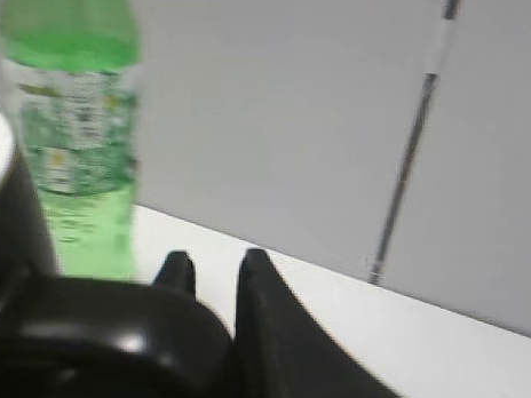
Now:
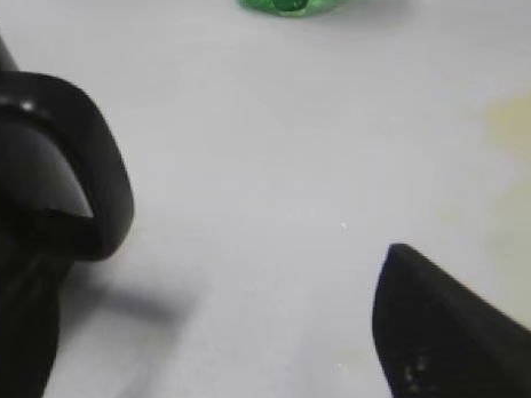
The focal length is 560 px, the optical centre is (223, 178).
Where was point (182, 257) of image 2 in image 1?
out of view
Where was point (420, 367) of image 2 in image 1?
on the gripper
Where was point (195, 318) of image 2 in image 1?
out of view
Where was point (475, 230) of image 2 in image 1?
out of view
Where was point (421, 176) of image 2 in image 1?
out of view
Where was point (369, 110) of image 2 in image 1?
out of view
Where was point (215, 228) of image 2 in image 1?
out of view
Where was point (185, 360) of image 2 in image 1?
out of view
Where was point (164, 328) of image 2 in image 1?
out of view
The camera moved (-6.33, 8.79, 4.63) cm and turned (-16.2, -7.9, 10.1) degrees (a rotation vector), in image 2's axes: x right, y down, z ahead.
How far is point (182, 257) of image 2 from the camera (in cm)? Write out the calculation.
Match in image 1: out of view, so can't triangulate
Estimated depth ≈ 17.5 cm
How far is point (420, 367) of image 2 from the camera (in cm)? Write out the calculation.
Match in image 1: it moves with the camera, so can't triangulate
Estimated depth ≈ 10.0 cm
